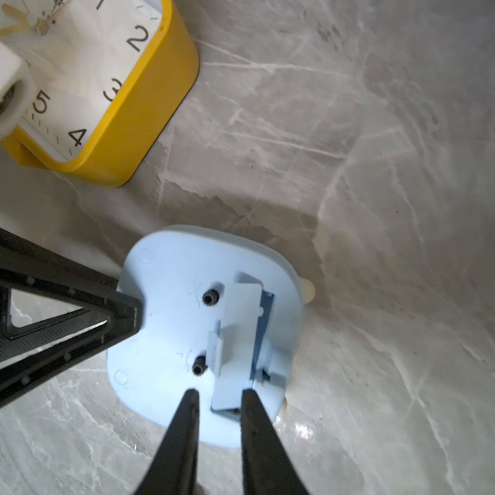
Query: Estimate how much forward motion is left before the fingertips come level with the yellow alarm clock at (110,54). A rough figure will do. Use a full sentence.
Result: Along the tool axis, the yellow alarm clock at (110,54) sits beyond the tool tip by 11 cm.
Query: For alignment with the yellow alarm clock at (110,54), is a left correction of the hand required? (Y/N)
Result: Y.
